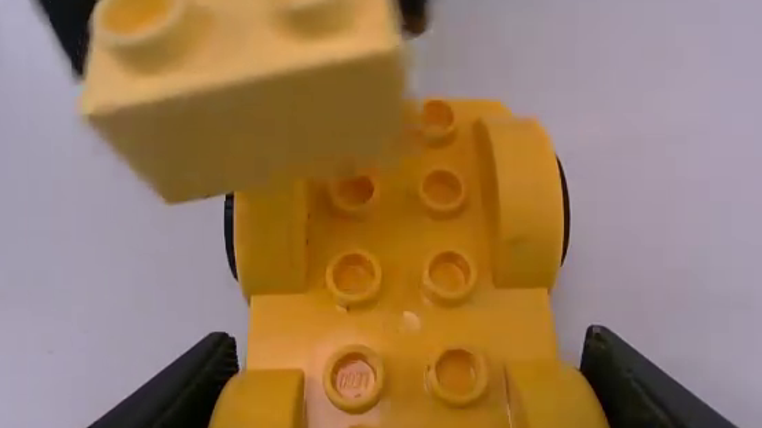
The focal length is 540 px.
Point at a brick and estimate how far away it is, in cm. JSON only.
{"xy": [238, 33], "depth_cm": 5.4}
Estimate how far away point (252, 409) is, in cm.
6.9
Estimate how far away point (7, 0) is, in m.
0.180
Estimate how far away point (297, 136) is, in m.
0.058
